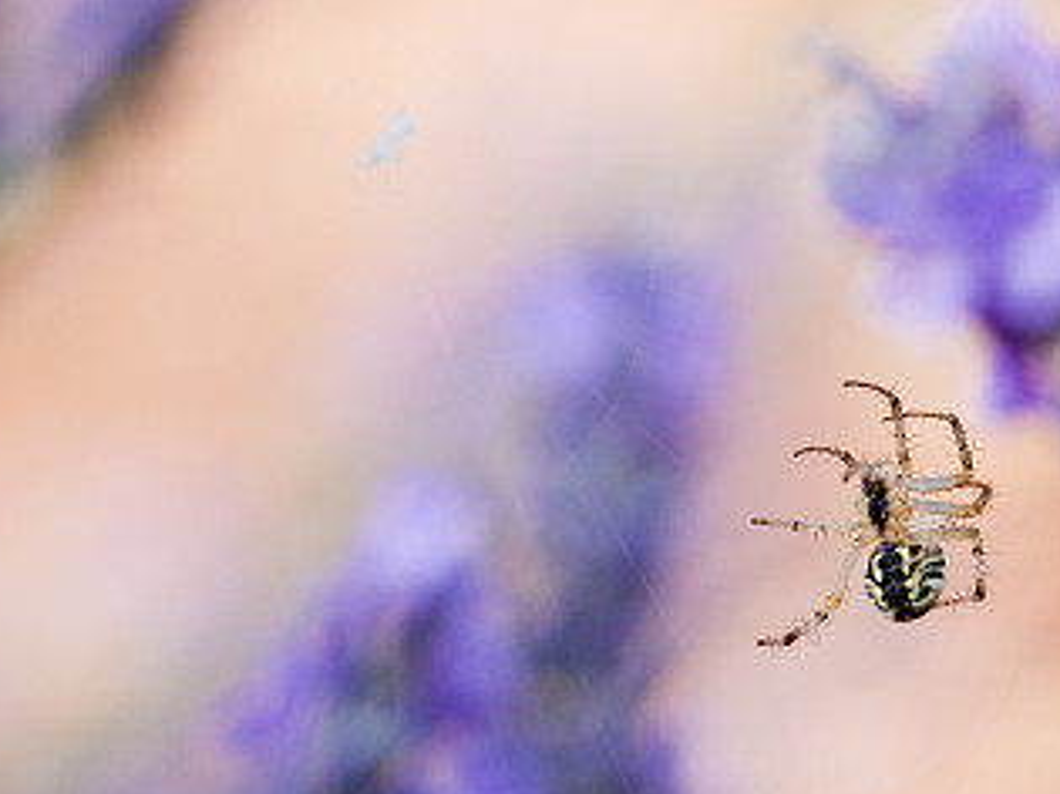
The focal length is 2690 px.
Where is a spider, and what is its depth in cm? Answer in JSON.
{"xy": [900, 526], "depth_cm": 17.1}
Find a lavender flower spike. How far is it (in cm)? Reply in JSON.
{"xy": [361, 731], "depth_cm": 16.0}
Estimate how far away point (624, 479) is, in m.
0.175
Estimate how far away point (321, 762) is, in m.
0.159
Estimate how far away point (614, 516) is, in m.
0.173
